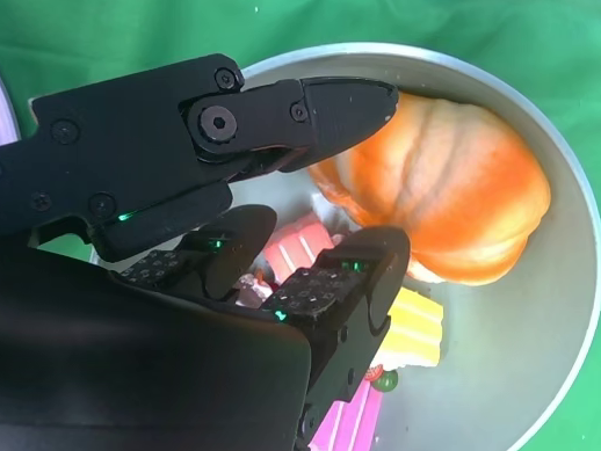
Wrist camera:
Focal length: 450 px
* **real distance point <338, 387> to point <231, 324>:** 0.040 m
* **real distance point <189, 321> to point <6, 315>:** 0.022 m
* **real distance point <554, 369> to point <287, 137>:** 0.157 m
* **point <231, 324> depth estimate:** 0.067 m
